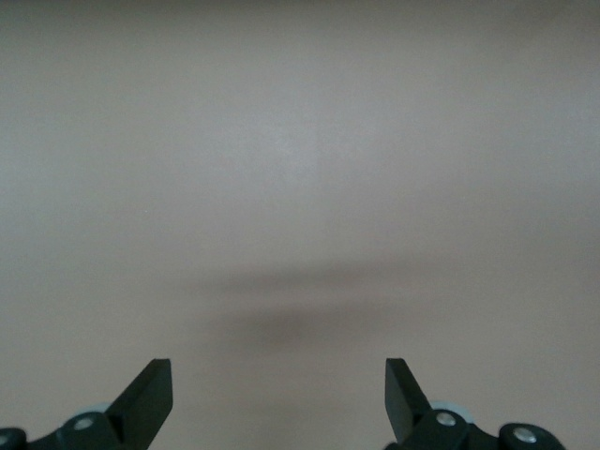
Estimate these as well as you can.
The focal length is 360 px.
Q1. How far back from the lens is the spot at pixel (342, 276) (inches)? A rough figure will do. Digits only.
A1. 23

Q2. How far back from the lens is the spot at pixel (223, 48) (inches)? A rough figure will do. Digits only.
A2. 21

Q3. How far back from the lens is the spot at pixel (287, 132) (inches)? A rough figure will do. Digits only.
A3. 22

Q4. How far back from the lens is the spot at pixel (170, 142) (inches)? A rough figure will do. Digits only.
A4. 22

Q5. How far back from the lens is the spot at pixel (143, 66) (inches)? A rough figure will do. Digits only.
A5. 21

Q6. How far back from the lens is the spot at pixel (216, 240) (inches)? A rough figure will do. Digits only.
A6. 23

